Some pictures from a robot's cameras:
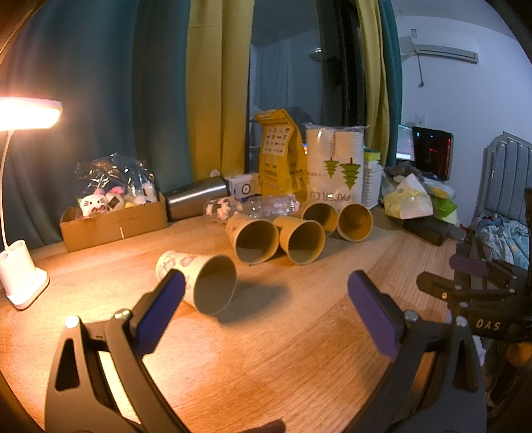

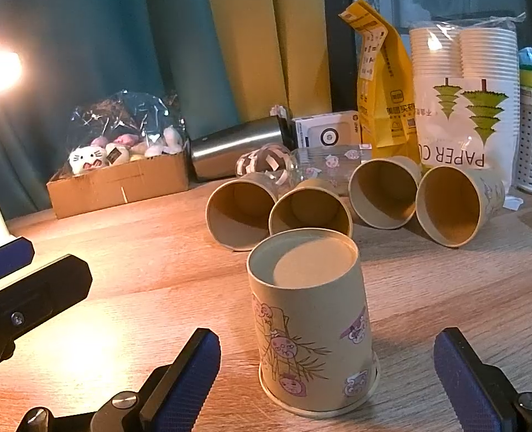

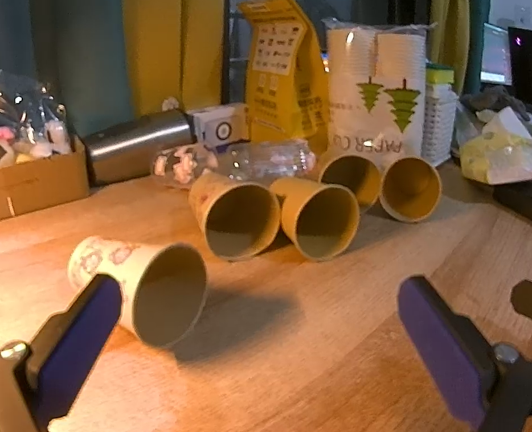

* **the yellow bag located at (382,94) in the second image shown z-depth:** 18 inches
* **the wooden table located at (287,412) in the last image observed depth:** 7 inches
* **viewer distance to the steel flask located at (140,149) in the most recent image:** 18 inches
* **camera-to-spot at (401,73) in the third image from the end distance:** 44 inches
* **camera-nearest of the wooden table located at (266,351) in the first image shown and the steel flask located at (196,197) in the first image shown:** the wooden table
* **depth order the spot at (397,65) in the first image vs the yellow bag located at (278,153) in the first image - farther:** the spot at (397,65) in the first image
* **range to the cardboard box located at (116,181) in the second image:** 21 inches
